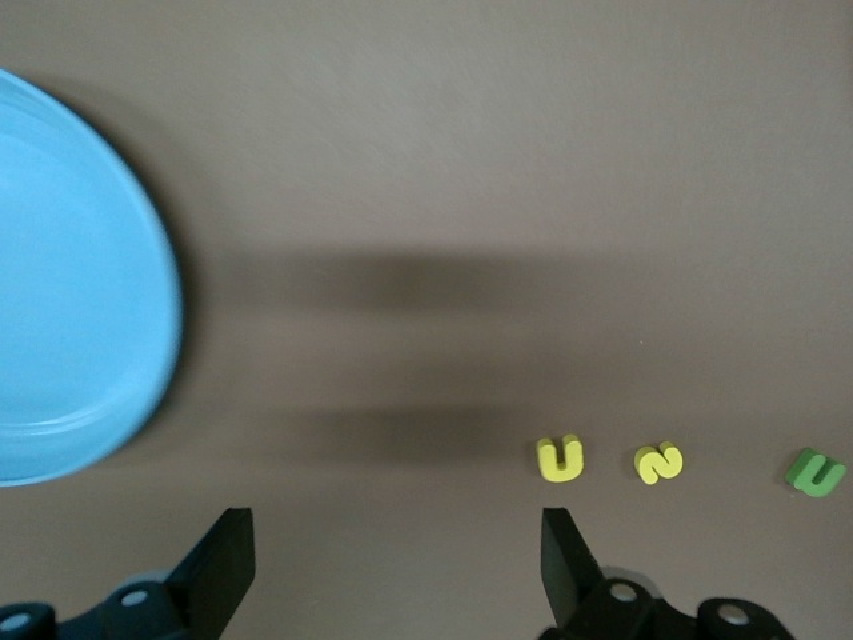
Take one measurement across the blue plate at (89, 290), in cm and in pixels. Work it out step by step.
True size ≈ 16.0 cm
Edge pixels: (90, 130), (90, 463)
Size in the image = 463 - 130 = 333 px
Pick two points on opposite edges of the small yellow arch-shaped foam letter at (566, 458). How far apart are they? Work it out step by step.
True size ≈ 2.4 cm
Edge pixels: (539, 462), (583, 456)
Size in the image = sqrt((583 - 539)^2 + (462 - 456)^2) = 44 px
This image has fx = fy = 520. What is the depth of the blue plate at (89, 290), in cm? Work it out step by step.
Depth = focal length * true size / size in the image = 520 * 16.0 / 333 = 25.0 cm
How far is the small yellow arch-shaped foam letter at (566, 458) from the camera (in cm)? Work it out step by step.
Depth = focal length * true size / size in the image = 520 * 2.4 / 44 = 28.4 cm
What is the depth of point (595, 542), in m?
0.305
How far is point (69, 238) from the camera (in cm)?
24.4
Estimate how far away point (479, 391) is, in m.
0.278
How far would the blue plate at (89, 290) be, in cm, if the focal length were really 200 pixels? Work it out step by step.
Depth = focal length * true size / size in the image = 200 * 16.0 / 333 = 9.6 cm
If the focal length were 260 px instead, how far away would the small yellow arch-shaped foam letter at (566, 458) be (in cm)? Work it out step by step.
Depth = focal length * true size / size in the image = 260 * 2.4 / 44 = 14.2 cm
